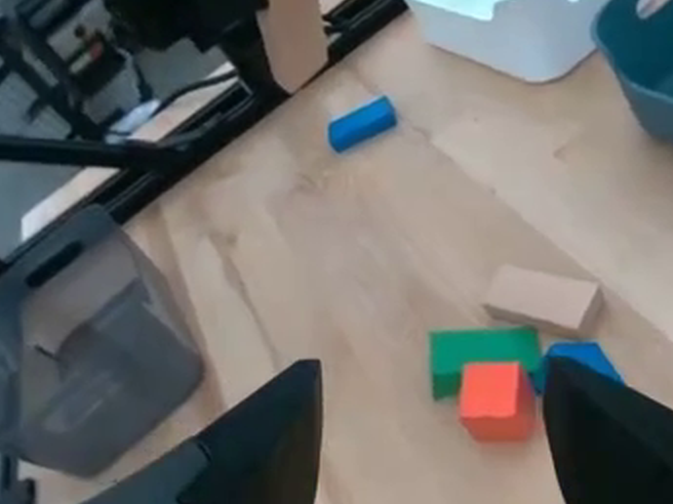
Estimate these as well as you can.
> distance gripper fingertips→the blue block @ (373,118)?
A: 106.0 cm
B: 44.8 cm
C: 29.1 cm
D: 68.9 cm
B
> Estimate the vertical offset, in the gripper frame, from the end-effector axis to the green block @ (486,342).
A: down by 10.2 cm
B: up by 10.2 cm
A
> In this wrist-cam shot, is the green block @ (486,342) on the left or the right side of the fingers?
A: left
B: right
B
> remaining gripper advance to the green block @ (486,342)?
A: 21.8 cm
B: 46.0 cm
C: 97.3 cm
A
